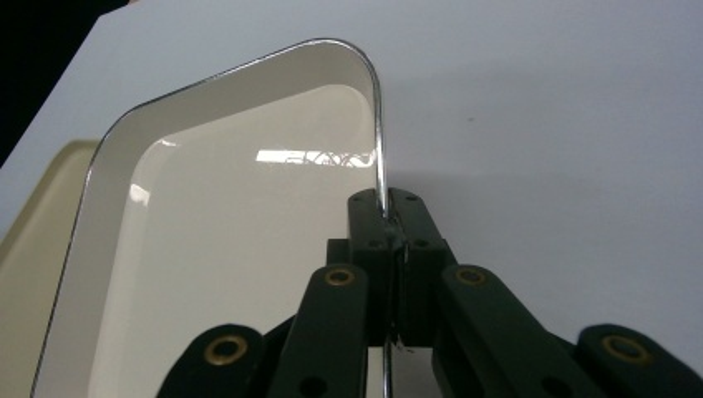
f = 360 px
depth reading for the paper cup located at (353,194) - Not in view
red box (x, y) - No red box visible
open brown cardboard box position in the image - Not in the image
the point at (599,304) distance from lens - 12 centimeters
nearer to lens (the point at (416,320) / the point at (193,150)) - The point at (416,320)
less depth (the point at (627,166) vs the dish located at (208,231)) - The point at (627,166)
